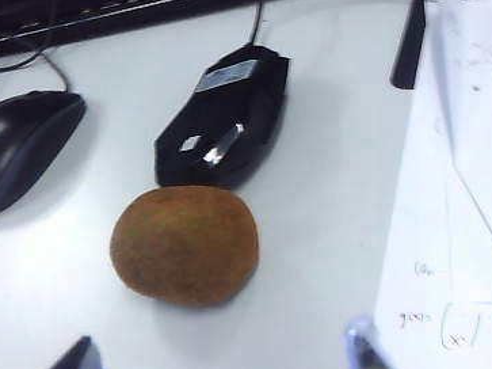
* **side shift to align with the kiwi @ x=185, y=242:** left 1.5 in
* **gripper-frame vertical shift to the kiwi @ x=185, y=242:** down 4.8 in
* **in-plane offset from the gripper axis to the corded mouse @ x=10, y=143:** left 6.5 in and down 5.6 in
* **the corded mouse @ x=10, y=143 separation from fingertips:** 13.1 in
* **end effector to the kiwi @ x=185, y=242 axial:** 5.7 in
